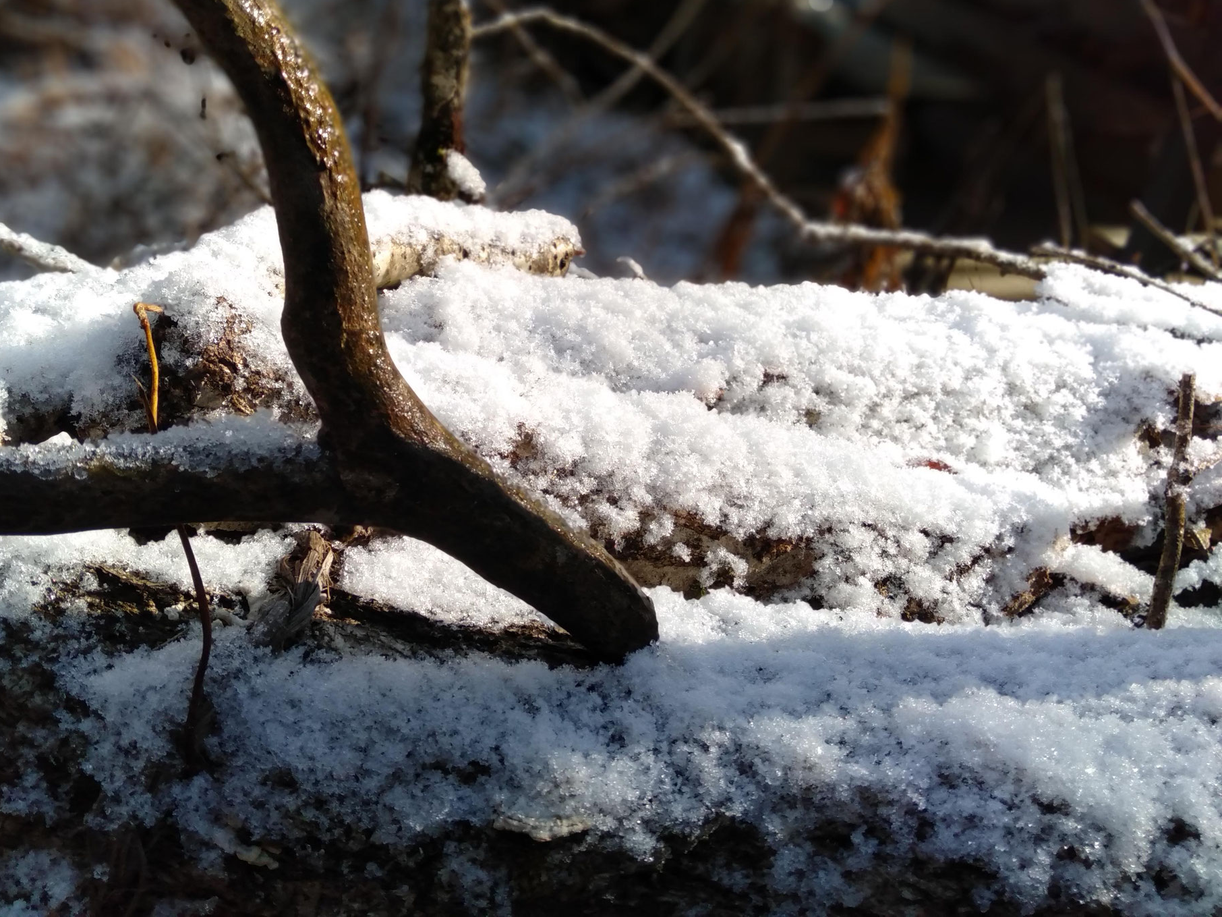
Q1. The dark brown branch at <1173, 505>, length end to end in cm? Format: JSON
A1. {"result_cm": 9.8}

